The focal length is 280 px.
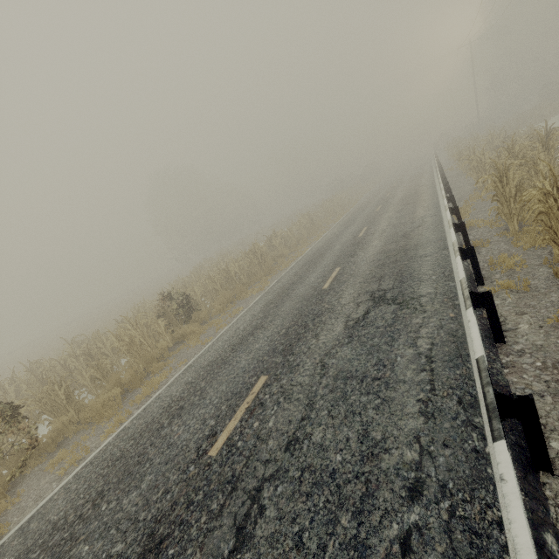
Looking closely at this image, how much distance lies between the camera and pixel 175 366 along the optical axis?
921cm

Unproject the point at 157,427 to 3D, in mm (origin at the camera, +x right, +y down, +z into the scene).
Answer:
(-2507, 3046, 5750)

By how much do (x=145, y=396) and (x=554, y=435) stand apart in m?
8.55

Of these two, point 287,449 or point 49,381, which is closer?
point 287,449

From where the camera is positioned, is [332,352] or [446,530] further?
[332,352]

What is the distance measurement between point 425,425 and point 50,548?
5.51 m

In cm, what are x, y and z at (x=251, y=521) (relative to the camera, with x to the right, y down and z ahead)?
(-31, 267, 309)

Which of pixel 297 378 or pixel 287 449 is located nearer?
pixel 287 449

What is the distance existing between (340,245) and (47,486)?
12630mm

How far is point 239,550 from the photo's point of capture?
2855 mm

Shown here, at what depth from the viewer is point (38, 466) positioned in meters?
6.95

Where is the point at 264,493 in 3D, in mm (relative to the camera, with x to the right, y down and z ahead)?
(-181, 2544, 3316)

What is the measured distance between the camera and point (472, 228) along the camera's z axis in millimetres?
8977

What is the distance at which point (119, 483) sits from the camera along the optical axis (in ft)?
15.2

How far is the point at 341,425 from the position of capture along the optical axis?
378 centimetres

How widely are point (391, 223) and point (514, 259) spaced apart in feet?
24.8

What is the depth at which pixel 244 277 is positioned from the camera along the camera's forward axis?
648 inches

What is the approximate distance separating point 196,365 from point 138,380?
8.63 feet

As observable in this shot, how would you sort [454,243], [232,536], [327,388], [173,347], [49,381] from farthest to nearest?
[173,347], [49,381], [454,243], [327,388], [232,536]

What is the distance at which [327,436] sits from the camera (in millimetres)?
3709

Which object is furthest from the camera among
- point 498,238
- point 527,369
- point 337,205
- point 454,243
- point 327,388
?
point 337,205
